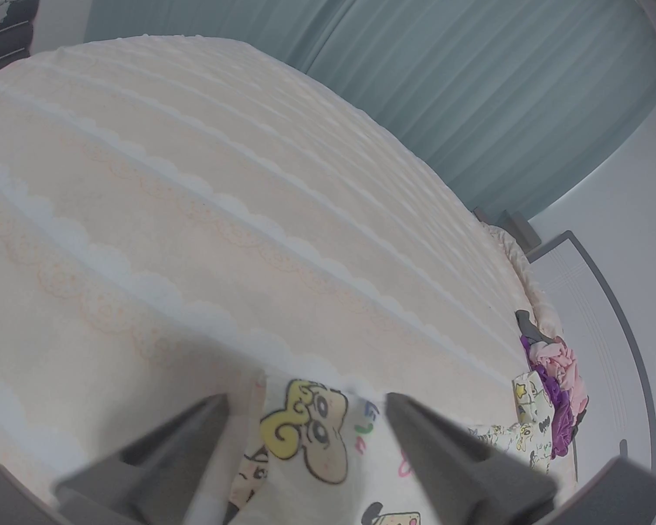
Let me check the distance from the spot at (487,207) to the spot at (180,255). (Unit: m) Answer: around 1.788 m
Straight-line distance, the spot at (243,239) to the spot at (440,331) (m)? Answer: around 0.201 m
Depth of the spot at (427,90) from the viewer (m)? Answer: around 0.960 m
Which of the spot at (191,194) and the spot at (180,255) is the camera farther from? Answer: the spot at (191,194)
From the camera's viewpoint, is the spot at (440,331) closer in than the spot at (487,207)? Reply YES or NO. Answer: YES
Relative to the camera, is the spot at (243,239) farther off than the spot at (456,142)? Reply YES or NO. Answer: NO
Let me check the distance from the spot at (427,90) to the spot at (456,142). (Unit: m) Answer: around 0.330 m
